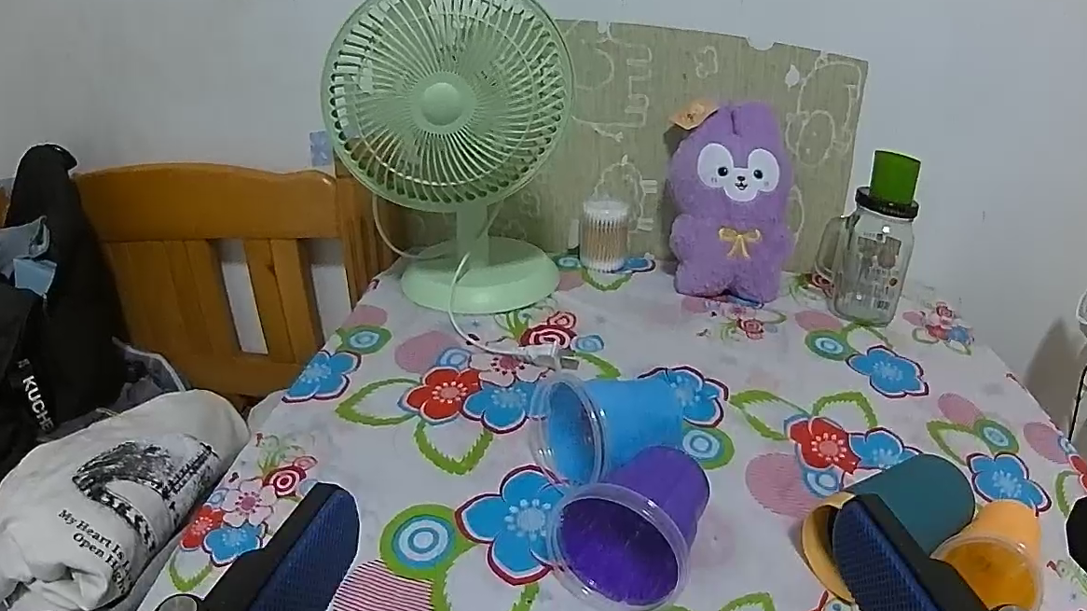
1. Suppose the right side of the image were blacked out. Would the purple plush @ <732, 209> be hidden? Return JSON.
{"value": "yes"}
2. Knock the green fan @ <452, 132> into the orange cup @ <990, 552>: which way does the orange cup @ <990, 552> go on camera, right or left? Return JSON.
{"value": "right"}
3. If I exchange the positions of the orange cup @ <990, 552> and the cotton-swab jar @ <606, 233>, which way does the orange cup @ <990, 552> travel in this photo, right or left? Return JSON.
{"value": "left"}
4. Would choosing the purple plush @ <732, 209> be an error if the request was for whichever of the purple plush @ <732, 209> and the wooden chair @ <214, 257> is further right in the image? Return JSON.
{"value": "no"}
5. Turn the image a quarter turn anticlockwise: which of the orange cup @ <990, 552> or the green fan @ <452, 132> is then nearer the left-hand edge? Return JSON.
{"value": "the green fan"}
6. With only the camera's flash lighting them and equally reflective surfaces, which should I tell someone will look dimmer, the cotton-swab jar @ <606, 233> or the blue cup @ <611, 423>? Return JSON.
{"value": "the cotton-swab jar"}
